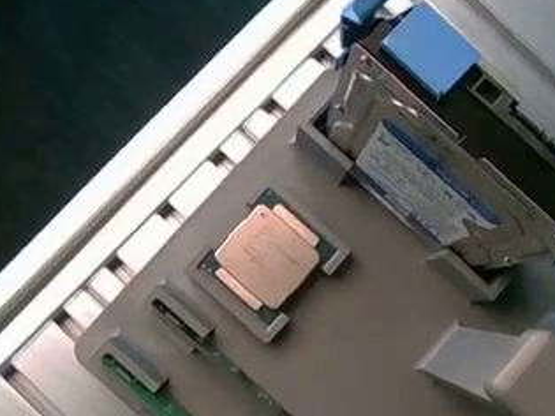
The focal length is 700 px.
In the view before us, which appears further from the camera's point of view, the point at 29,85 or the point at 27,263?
the point at 29,85

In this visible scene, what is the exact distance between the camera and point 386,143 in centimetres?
27.8

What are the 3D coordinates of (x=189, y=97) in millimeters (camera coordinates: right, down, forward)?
(-48, -59, 386)

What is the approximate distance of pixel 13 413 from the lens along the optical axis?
1.193 feet

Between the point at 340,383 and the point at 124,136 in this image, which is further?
the point at 124,136

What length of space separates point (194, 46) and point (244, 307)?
97.8 centimetres

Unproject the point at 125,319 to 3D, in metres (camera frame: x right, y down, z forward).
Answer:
(-0.079, 0.059, 0.362)

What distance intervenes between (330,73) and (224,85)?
0.058m

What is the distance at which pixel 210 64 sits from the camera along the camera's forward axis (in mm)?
388

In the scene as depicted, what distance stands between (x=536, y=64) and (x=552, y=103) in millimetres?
23

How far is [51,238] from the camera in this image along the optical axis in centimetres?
37.5

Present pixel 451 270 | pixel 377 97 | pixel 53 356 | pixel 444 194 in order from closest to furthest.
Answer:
pixel 377 97
pixel 444 194
pixel 451 270
pixel 53 356

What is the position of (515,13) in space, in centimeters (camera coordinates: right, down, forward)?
(13.3, -10.8, 39.4)

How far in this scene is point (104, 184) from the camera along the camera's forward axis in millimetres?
380

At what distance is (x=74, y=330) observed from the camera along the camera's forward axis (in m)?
0.374

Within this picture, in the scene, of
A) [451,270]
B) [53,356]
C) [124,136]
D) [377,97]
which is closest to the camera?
[377,97]

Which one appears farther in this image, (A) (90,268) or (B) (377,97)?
(A) (90,268)

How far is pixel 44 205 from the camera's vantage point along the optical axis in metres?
1.216

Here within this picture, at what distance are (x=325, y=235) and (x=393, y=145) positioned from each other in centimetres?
9.2

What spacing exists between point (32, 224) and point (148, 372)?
3.091 ft

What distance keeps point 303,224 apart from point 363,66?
5.32 inches

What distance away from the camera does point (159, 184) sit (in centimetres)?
38.0

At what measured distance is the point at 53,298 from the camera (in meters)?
0.371
